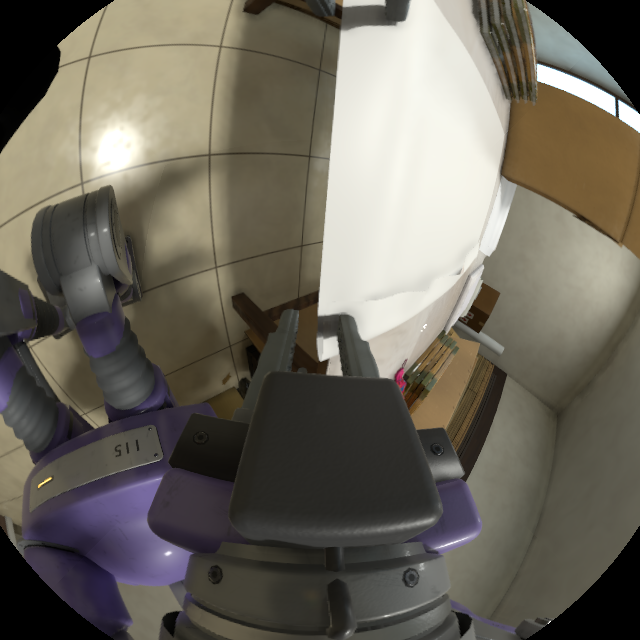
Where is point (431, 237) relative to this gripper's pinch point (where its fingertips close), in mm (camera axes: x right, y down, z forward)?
(117, -87, 39)

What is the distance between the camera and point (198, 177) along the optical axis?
1.458ft

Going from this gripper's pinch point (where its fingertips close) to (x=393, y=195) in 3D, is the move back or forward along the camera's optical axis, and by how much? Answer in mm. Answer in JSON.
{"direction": "back", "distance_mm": 47}

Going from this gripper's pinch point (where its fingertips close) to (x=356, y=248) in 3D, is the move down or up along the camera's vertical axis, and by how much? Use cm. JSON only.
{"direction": "up", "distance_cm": 4.6}

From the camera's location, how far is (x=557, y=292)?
5.541ft

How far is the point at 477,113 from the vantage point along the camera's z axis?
14.5 cm

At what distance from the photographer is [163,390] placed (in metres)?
0.240

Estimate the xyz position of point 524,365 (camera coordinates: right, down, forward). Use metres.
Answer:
(2.885, 0.642, 2.279)

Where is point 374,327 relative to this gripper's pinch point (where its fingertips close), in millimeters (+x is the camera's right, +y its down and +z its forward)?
(47, 5, 18)

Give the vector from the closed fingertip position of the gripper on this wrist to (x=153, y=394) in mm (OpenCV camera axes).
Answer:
(-209, 92, 57)

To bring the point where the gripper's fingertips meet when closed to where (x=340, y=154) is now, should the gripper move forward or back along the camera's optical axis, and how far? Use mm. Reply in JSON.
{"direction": "back", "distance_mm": 70}

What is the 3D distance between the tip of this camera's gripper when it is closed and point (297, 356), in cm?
39.2

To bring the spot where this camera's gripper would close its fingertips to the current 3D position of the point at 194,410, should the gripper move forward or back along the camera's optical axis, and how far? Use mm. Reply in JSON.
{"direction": "forward", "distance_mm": 65}

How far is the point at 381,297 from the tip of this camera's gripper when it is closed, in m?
0.061

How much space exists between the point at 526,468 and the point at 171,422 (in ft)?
10.261

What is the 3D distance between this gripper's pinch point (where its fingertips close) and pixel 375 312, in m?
0.046

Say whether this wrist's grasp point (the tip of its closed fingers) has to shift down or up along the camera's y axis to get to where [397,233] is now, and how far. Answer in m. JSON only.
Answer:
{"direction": "up", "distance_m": 0.064}

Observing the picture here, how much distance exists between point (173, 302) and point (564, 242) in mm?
3457

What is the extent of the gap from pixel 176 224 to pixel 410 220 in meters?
0.568

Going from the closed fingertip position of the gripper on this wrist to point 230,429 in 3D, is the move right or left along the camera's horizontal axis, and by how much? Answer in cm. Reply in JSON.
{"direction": "left", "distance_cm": 2.4}
